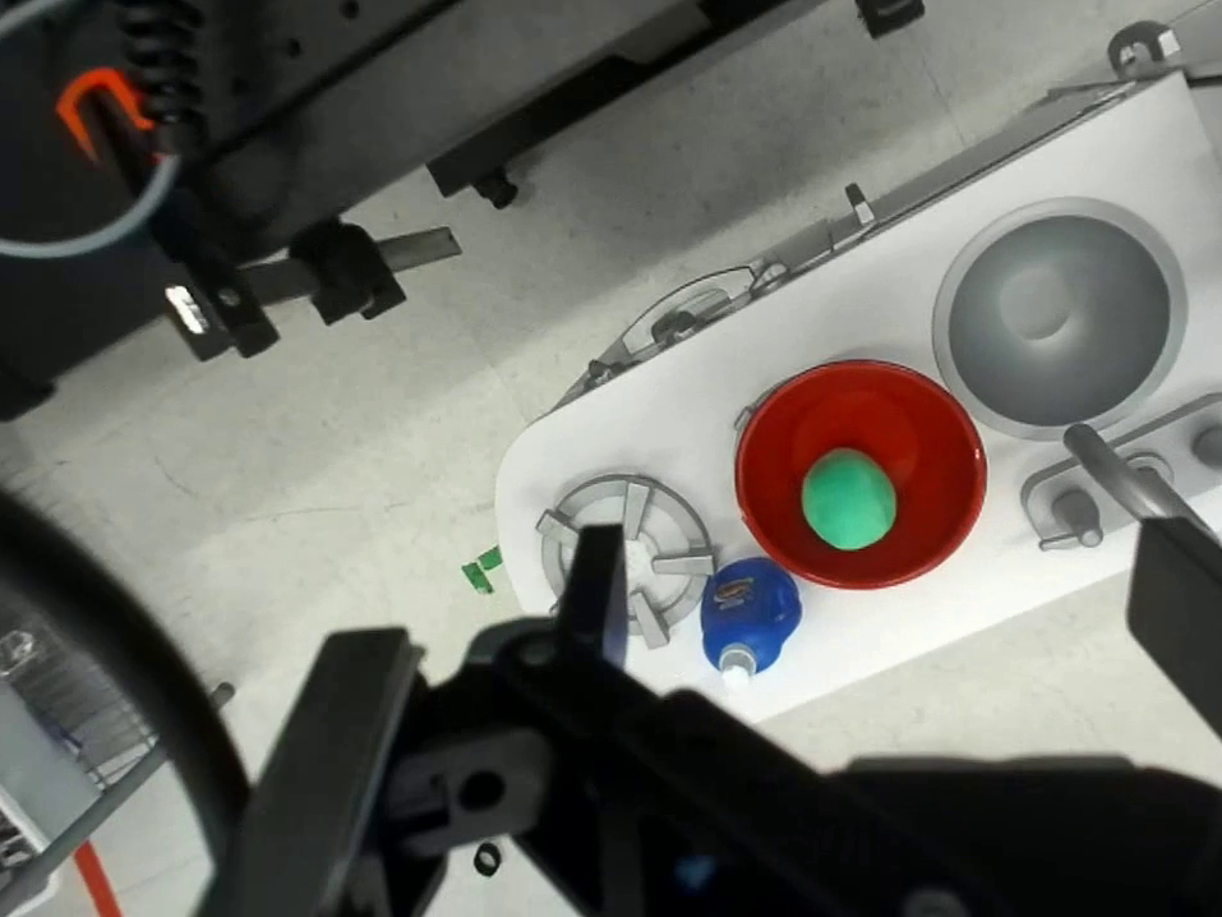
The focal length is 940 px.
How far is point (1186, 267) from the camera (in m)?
0.641
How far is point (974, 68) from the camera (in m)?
1.035
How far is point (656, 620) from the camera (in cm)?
73.4
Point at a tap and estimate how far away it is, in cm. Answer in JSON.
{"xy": [1144, 493], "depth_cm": 55.9}
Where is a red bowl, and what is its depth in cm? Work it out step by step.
Location: (866, 408)
Opposite edges: (736, 474), (986, 474)
Apparent span = 986 − 736 = 250 px
Physical span ≈ 16.5 cm
Distance = focal length × physical span / apparent span = 940 × 16.5 / 250 = 62.0 cm
